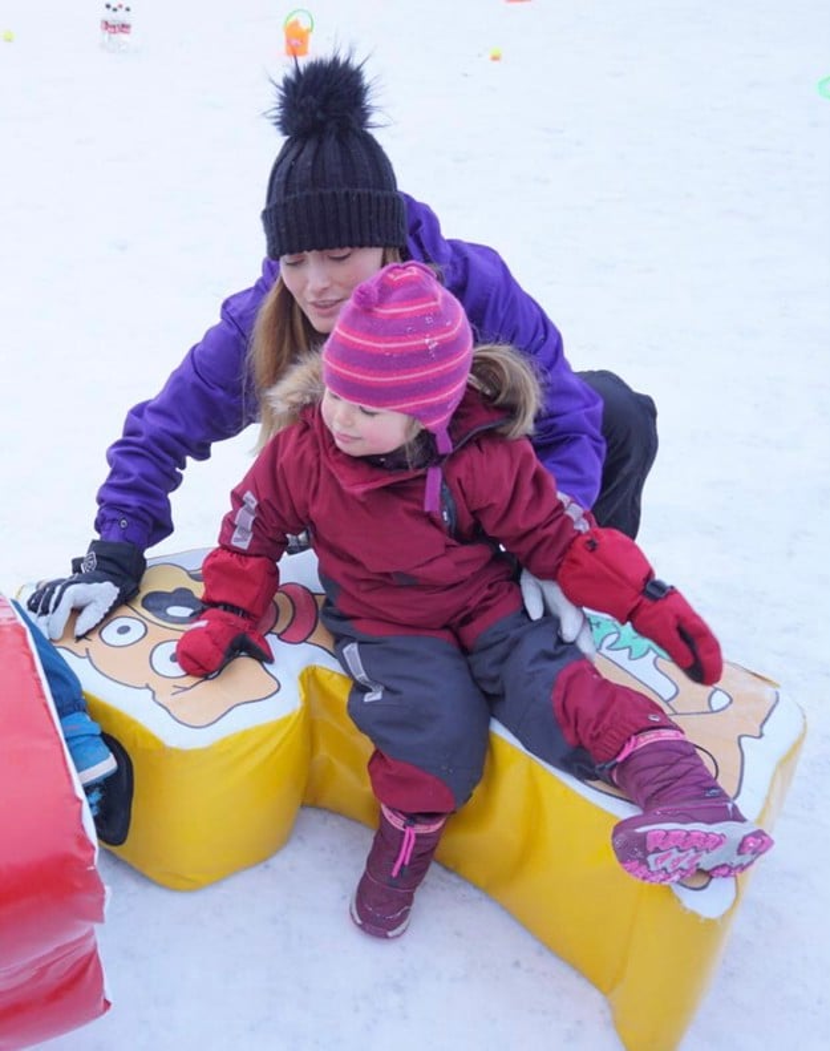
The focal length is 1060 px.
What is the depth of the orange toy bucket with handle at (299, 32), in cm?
639.1
